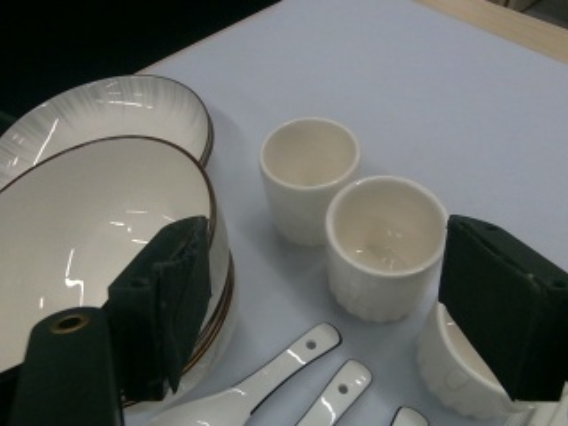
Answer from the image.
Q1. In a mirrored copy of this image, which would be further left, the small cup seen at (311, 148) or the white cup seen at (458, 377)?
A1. The white cup.

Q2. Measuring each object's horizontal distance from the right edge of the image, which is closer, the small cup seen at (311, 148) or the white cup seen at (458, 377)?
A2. The white cup.

